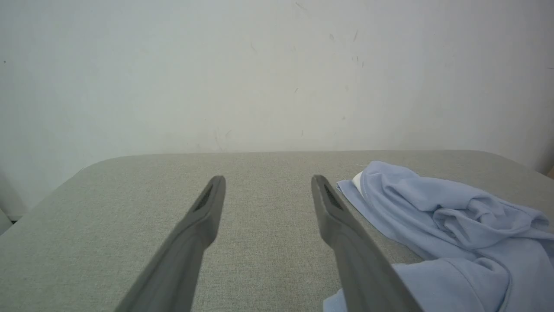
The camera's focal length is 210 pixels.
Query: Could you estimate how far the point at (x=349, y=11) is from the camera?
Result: Approximately 51.9 centimeters.
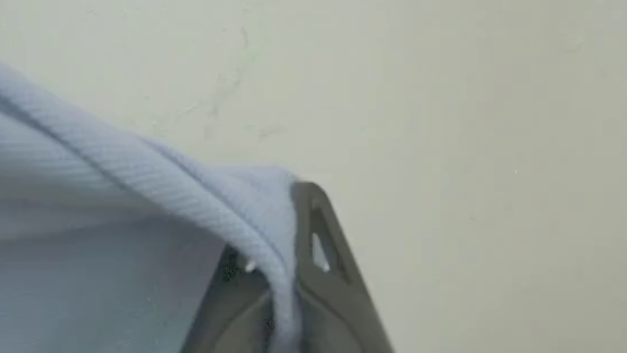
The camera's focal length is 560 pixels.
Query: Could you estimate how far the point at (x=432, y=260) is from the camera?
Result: Approximately 33.9 centimeters.
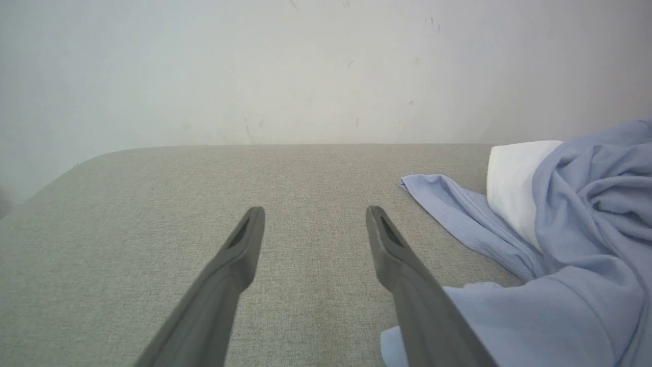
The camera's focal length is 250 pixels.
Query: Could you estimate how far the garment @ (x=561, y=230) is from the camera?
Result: Approximately 18.3 centimeters.
